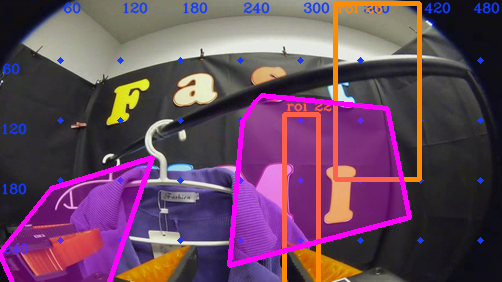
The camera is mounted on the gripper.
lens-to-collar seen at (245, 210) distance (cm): 18.9
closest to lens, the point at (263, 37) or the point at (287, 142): point at (287, 142)
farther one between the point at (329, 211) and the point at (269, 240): point at (329, 211)
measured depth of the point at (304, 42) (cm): 133.7
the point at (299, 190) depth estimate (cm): 67.4
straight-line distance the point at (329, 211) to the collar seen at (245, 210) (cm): 62.6
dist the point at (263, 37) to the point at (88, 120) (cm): 154.8
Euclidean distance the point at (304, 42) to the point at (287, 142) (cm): 124.8
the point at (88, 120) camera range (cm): 74.8
